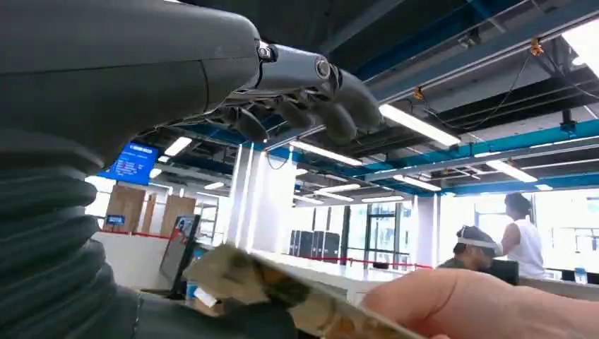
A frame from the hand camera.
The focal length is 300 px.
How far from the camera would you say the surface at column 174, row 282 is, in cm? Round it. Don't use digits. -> One hundred seventeen centimetres.
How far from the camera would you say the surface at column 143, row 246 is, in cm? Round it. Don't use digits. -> One hundred forty centimetres.
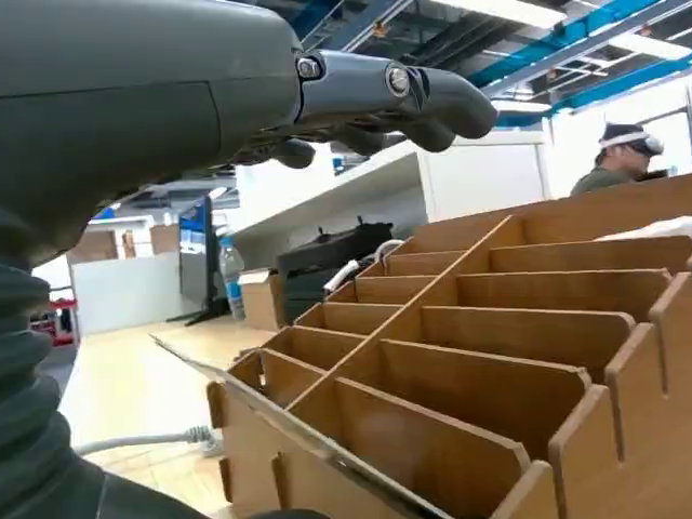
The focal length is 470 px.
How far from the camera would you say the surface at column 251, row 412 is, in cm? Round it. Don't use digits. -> Twenty centimetres.
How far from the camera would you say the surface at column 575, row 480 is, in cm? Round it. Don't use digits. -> Ten centimetres.
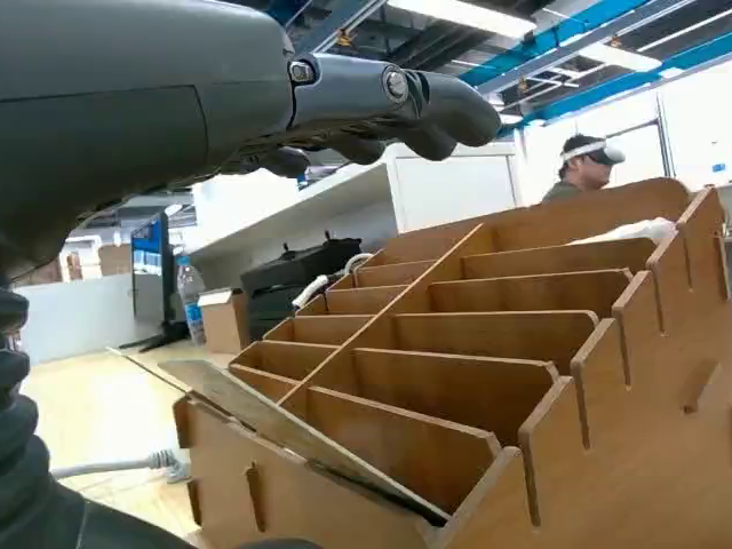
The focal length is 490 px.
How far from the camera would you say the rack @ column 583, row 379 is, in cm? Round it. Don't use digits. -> Twelve centimetres.
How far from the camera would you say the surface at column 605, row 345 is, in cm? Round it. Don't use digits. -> Thirteen centimetres.
